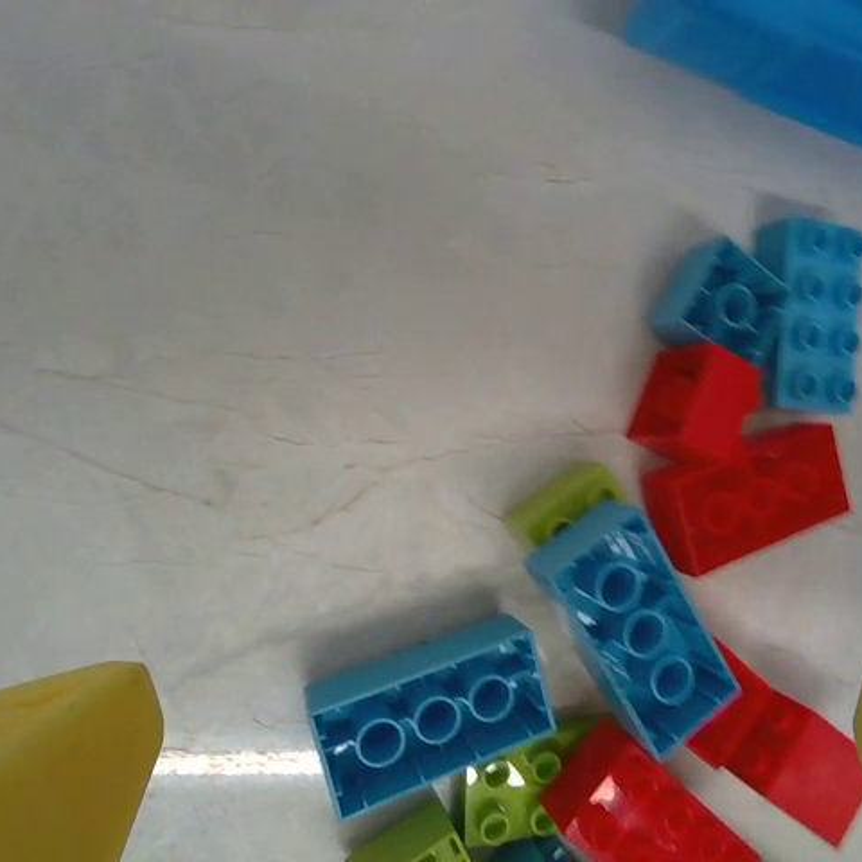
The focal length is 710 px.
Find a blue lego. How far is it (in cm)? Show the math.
Location: (430, 710)
Opposite edges: (321, 753), (540, 674)
Apparent size = √((540 − 321)² + (753 − 674)²) = 233 px
Physical size ≈ 6.2 cm
Distance = focal length × physical size / apparent size = 710 × 6.2 / 233 = 18.9 cm
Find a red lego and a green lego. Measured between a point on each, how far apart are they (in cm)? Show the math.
Red lego: pixel (701, 390), depth ≈ 20.5 cm
Green lego: pixel (586, 483), depth ≈ 20.8 cm
Offset across the image ≈ 4.3 cm
Depth offset = 20.8 − 20.5 = 0.3 cm
Total distance = √(offset across the image² + depth offset²) = √(4.3² + 0.3²) = 4.3 cm
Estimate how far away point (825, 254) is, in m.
0.234
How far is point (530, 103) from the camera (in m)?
0.219
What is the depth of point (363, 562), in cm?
20.5
